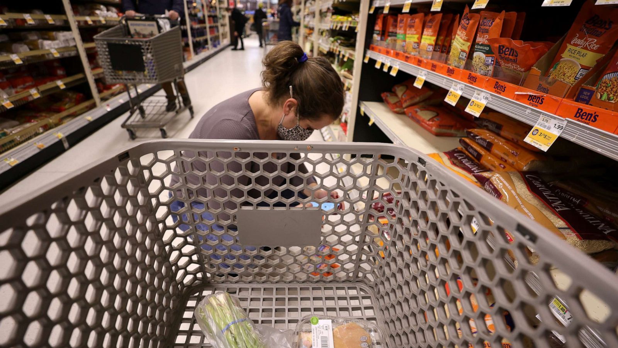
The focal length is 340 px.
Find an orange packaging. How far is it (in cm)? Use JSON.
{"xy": [508, 151], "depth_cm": 85.1}
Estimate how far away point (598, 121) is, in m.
0.559
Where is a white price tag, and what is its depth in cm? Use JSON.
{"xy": [545, 131], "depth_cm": 63.6}
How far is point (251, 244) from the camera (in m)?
0.758
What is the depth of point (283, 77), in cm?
91.8
